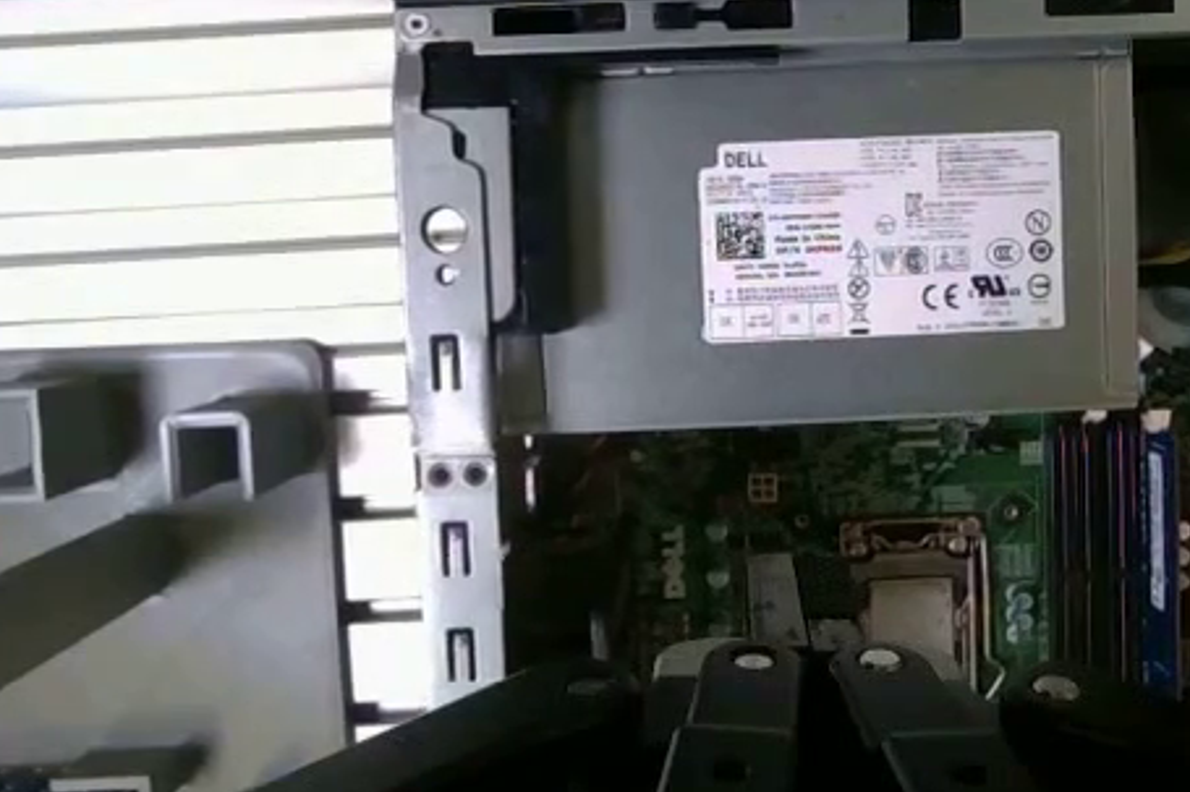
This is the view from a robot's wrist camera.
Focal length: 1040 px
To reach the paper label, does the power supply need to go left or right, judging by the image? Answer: Right
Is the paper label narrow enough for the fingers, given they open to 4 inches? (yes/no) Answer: Yes
